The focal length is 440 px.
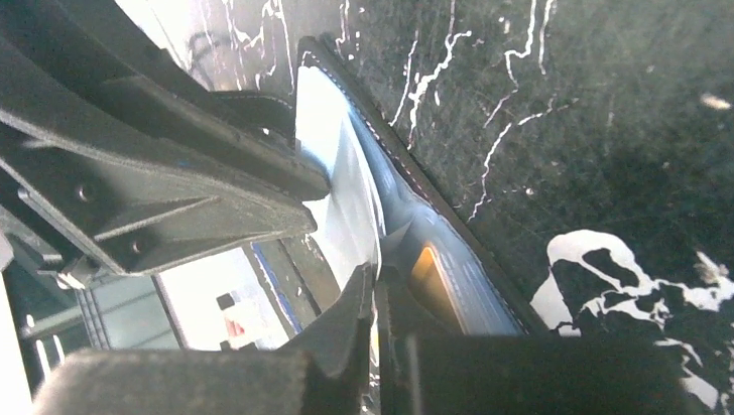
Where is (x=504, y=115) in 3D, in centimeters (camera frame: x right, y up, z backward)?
(2.9, 1.9, -9.1)

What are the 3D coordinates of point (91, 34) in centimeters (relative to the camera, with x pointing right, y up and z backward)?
(-9.2, 5.8, -14.9)

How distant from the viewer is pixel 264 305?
1.568ft

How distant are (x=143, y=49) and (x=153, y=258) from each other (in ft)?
0.258

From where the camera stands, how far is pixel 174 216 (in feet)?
0.548

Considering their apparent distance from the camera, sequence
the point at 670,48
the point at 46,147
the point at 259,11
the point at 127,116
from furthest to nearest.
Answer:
the point at 259,11 > the point at 127,116 > the point at 46,147 > the point at 670,48

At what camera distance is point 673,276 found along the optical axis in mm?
71

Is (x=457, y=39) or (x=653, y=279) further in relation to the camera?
(x=457, y=39)

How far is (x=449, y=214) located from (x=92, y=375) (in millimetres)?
96

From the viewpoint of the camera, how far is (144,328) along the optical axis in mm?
2146

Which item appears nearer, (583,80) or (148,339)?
(583,80)

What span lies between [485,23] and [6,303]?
9.980ft

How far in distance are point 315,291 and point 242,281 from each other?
1.098 ft

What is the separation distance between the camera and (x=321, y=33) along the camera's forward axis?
0.488 ft

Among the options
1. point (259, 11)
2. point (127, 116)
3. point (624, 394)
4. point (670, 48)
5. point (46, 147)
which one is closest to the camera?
point (624, 394)

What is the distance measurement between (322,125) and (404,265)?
2.42 inches

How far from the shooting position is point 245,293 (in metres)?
0.610

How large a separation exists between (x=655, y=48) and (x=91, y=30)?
164mm

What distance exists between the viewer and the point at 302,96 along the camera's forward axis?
0.164 meters

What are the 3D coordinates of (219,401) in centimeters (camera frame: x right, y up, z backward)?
(-1.1, -1.4, -3.1)

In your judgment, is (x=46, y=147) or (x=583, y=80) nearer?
(x=583, y=80)

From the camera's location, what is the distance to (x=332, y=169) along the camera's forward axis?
16.9cm

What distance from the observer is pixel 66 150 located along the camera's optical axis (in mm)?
146
